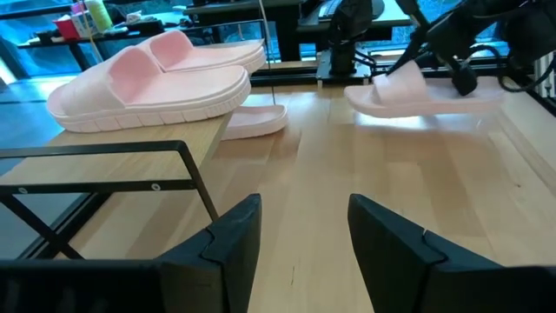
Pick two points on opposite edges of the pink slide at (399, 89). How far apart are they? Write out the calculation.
Real span ≈ 25.2 cm
Opposite edges: (344, 93), (497, 83)
Span in pixels = √((497 - 344)² + (93 - 83)²) = 153 px
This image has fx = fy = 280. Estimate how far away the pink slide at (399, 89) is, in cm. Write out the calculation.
Distance from the camera = focal length · real span / span in pixels = 280 · 25.2 / 153 = 46.1 cm
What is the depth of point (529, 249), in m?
0.294
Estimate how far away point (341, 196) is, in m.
0.388
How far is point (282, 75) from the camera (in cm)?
74.9
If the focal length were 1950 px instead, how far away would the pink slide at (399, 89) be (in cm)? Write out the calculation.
Distance from the camera = focal length · real span / span in pixels = 1950 · 25.2 / 153 = 321.2 cm
